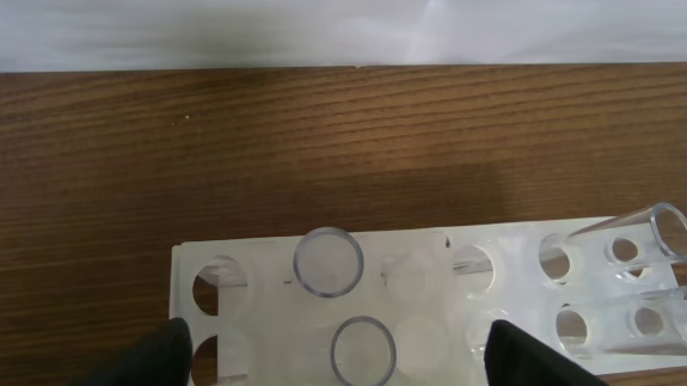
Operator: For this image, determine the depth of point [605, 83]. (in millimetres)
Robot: 295 millimetres
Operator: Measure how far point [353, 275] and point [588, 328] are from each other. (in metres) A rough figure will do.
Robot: 0.09 metres
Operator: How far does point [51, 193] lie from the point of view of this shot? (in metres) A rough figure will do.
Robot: 0.22 metres
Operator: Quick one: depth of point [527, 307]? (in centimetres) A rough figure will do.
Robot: 14 centimetres
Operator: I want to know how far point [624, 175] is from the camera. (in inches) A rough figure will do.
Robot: 11 inches
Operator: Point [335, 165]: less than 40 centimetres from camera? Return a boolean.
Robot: True
